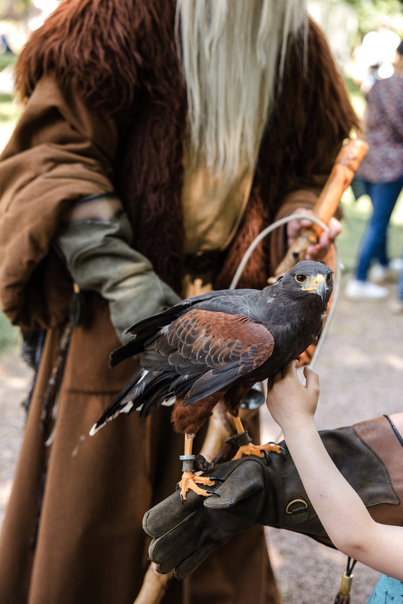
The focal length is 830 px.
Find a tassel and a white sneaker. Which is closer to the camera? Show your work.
Tassel: pixel (77, 307), depth ≈ 161.6 cm
White sneaker: pixel (365, 290), depth ≈ 450.6 cm
Compare the depths: 161.6 < 450.6
Closer: tassel
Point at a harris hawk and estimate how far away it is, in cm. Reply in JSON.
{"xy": [220, 354], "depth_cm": 121.9}
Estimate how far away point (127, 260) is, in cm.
156.8
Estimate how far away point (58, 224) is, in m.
1.531
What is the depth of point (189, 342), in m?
1.261
